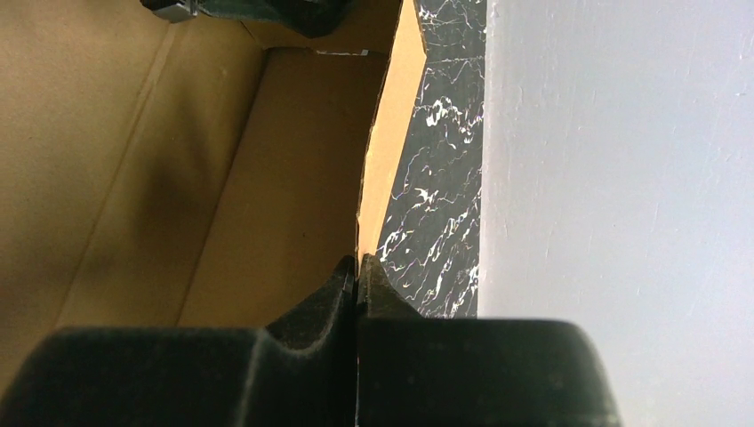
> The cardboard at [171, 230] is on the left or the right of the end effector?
Horizontally, the cardboard at [171, 230] is offset from the gripper to the left.
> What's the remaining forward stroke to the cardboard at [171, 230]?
To be level with the cardboard at [171, 230], the gripper must still advance 2.5cm.
